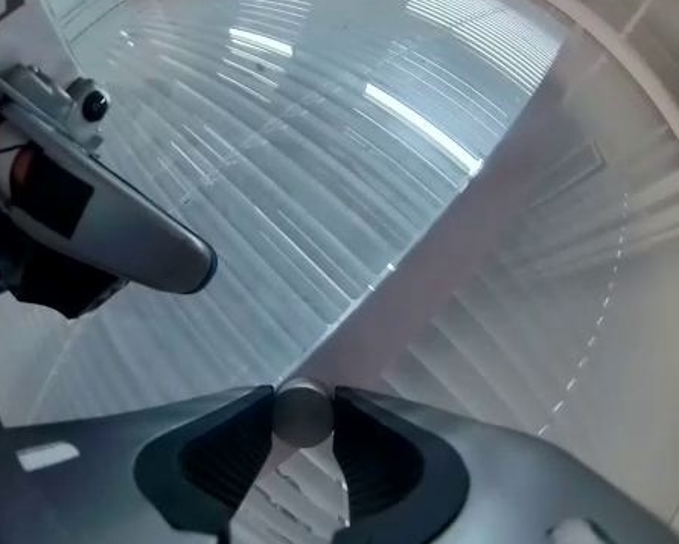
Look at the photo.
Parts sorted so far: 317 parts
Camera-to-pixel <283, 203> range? 16.2 cm from the camera.
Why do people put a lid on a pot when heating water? A lid keeps heat in, so the water boils sooner.
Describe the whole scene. Two gripper fingers with dark pads meet at the bottom of the view, pinching a round grey object. Behind them is a shiny, bluish-grey ribbed surface with bright reflections, and a paler area lies to the right. Another grey and black mechanical part comes in from the left.
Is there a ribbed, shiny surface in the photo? Yes, there is.
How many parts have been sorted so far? 317 parts
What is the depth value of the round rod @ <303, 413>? 10.3 cm, roughly.
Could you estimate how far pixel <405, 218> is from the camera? Approximately 16.6 cm.
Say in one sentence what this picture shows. A gripper holds a round, grey-ended object between its dark fingertips in front of a shiny ribbed surface, with another piece of robot hardware at the left.
